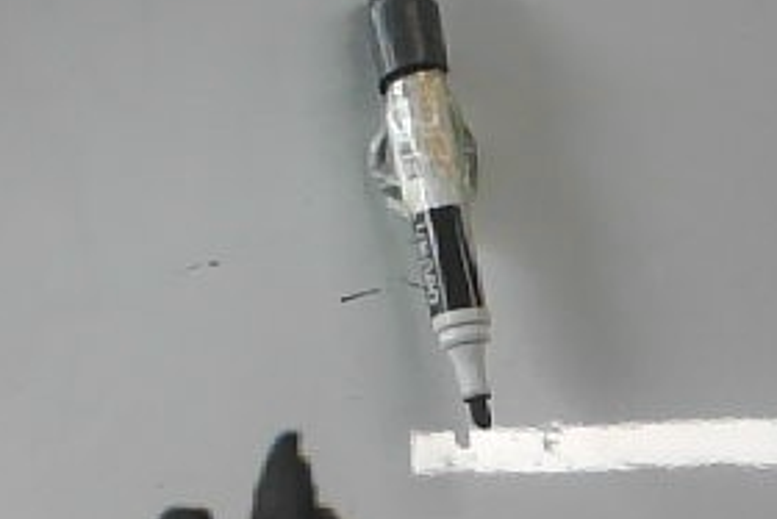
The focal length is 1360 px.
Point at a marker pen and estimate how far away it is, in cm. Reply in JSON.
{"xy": [423, 154], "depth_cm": 36.1}
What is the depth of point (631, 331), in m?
0.373
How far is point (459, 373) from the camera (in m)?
0.351
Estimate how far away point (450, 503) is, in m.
0.366
